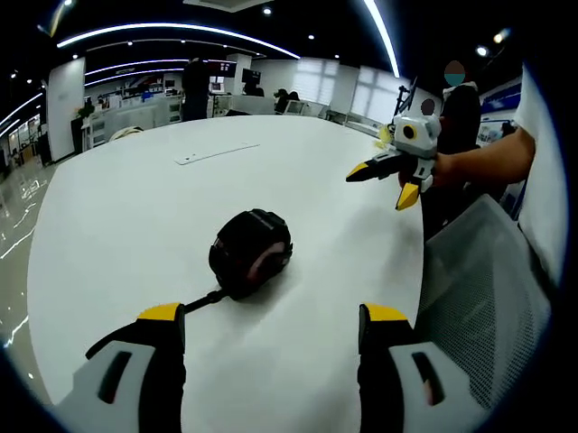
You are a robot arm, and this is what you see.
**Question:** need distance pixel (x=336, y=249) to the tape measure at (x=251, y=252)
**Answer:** 16.4cm

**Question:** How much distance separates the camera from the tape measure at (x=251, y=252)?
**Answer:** 15.7cm

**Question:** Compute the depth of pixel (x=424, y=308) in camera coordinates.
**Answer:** 20.7cm

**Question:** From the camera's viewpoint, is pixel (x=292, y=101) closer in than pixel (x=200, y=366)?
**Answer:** no

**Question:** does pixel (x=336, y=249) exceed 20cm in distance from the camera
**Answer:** yes

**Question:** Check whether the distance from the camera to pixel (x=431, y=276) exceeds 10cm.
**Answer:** yes

